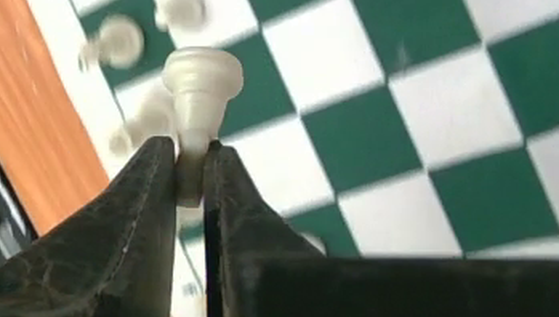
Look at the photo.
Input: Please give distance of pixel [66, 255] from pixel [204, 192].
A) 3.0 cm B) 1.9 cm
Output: A
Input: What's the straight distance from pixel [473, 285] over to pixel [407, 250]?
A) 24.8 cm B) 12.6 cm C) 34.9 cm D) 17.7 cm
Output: A
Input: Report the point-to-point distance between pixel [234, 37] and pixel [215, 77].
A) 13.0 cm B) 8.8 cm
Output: A
